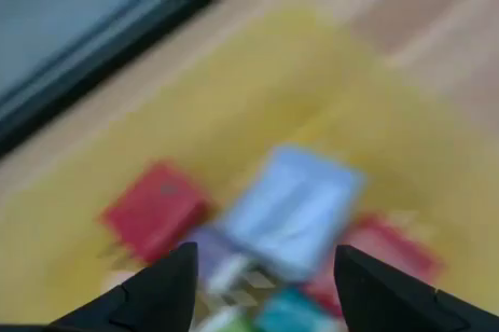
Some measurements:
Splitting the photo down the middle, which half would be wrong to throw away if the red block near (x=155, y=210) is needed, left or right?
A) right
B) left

B)

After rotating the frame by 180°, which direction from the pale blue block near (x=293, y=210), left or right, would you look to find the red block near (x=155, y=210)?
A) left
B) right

B)

